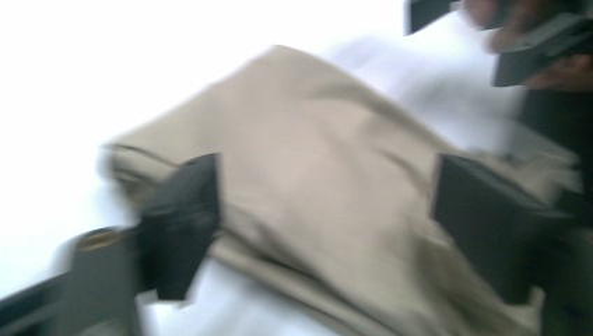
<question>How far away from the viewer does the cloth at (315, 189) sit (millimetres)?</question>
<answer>190 mm</answer>
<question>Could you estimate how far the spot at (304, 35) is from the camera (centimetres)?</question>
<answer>30.6 cm</answer>
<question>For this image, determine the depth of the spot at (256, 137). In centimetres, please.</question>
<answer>20.4 cm</answer>
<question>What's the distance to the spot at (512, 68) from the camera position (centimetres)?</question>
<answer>16.7 cm</answer>
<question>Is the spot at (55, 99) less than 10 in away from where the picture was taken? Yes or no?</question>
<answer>yes</answer>
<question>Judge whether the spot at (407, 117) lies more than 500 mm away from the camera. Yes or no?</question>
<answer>no</answer>
